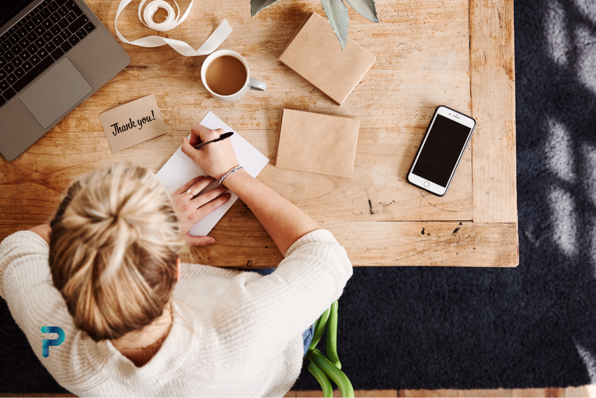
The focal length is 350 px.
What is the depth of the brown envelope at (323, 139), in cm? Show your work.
Opposite edges: (278, 137), (356, 148)
Physical span across the line of sight ≈ 18.8 cm
Span in pixels = sqrt((356 - 278)^2 + (148 - 137)^2) = 79 px
Depth = focal length * physical span / span in pixels = 350 * 18.8 / 79 = 83.3 cm
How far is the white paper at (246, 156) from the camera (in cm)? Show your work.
Opposite edges: (259, 151), (190, 234)
Physical span across the line of sight ≈ 26.2 cm
Span in pixels = sqrt((259 - 190)^2 + (234 - 151)^2) = 108 px
Depth = focal length * physical span / span in pixels = 350 * 26.2 / 108 = 84.9 cm
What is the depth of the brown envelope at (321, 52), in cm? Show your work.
Opposite edges: (295, 33), (360, 80)
Physical span across the line of sight ≈ 19.2 cm
Span in pixels = sqrt((360 - 295)^2 + (80 - 33)^2) = 80 px
Depth = focal length * physical span / span in pixels = 350 * 19.2 / 80 = 84.0 cm
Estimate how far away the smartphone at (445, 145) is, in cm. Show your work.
Opposite edges: (458, 111), (424, 189)
Physical span across the line of sight ≈ 20.2 cm
Span in pixels = sqrt((458 - 424)^2 + (189 - 111)^2) = 85 px
Depth = focal length * physical span / span in pixels = 350 * 20.2 / 85 = 83.2 cm
